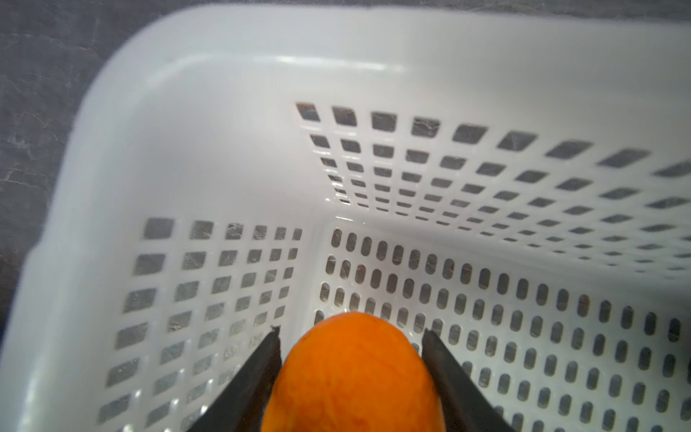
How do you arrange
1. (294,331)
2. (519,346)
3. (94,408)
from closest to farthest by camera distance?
(94,408) → (519,346) → (294,331)

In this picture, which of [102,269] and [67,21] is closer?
[102,269]

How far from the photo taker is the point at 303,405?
0.218 ft

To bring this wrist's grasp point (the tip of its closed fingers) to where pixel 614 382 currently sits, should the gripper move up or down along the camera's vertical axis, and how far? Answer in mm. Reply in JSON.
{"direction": "down", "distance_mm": 31}

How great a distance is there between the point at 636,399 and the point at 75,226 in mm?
231

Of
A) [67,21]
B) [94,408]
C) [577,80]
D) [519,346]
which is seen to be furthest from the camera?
[67,21]

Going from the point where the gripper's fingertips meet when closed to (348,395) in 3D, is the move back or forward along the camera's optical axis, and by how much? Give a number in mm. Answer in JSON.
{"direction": "back", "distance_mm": 29}

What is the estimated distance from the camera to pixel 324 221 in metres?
0.149

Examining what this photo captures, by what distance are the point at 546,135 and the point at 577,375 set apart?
13.7 centimetres

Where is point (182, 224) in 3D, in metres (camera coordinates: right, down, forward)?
(-0.053, 0.005, 0.076)

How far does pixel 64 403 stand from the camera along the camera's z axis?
0.199 ft

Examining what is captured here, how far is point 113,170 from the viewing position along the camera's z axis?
0.061 m

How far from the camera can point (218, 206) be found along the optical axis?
0.283 feet

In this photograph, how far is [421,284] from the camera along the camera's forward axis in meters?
0.138

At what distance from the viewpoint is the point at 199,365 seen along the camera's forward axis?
9.3cm

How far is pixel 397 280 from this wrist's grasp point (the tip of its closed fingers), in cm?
5.7

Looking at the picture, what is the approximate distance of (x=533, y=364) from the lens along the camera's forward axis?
0.416 ft

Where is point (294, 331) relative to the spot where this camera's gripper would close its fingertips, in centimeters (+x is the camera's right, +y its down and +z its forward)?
(-3.3, 2.2, 5.7)

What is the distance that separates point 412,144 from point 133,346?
3.85 inches

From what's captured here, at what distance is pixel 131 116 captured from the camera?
6.1 centimetres

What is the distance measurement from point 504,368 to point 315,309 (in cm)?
10.7

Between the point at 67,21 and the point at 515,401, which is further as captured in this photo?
the point at 67,21

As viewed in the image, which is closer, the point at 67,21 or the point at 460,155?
the point at 460,155

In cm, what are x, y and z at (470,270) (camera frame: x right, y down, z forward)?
(6.8, 3.3, 13.6)

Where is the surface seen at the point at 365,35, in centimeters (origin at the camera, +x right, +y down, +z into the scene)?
(0.3, -3.2, 4.8)

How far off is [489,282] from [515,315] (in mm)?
21

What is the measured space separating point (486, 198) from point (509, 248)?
0.058 m
